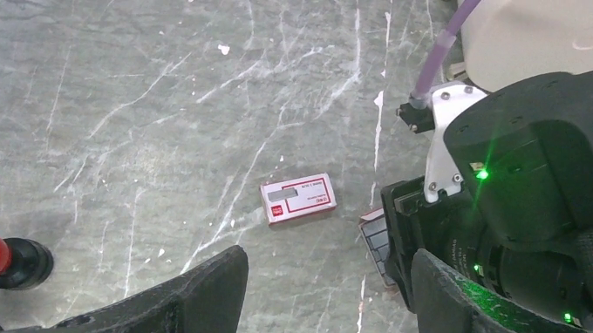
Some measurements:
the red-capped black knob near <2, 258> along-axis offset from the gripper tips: 2 inches
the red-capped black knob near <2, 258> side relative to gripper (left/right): Left
